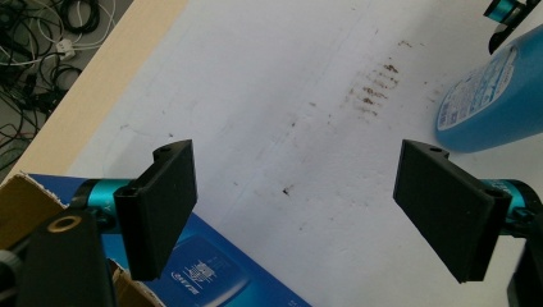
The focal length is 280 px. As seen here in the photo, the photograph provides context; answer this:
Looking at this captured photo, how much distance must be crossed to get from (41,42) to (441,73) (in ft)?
5.24

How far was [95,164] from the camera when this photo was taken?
1.135 feet

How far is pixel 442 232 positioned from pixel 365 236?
8.59 inches

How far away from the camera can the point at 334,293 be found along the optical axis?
0.28 metres

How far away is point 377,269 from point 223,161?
0.20m

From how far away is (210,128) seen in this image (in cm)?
33.0

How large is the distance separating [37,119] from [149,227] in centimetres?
147.1

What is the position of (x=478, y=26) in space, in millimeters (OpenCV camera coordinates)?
(226, -140, 302)

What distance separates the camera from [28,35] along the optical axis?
125.8cm

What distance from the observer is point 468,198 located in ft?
0.24

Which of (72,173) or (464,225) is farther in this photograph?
(72,173)

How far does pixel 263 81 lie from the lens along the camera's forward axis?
0.33 metres

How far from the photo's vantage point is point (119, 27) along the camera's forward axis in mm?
374

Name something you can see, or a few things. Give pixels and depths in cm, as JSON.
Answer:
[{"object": "blue bottle", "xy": [493, 96], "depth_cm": 20.0}]

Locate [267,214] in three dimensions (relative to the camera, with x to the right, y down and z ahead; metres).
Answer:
(-0.005, 0.067, 0.306)

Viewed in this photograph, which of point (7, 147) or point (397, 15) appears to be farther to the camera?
point (7, 147)

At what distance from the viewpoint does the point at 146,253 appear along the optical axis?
0.07m

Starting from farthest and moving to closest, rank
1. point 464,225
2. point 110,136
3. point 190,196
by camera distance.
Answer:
point 110,136 > point 190,196 > point 464,225
